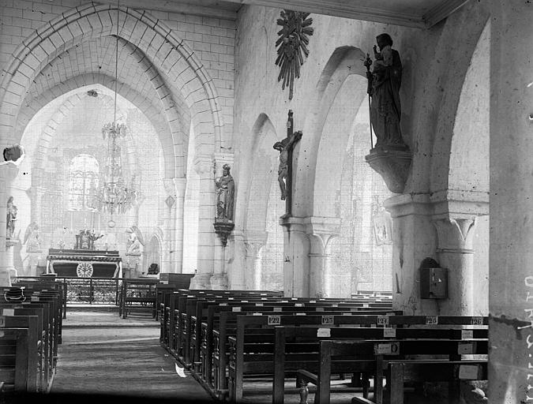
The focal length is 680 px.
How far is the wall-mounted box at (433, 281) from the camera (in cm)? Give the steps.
Opposite edges: (433, 267), (433, 299)
Actual size ≈ 32.4 cm
Size in the image = 299 - 267 = 32 px
Distance from the camera = focal length * actual size / size in the image = 680 * 32.4 / 32 = 688.5 cm
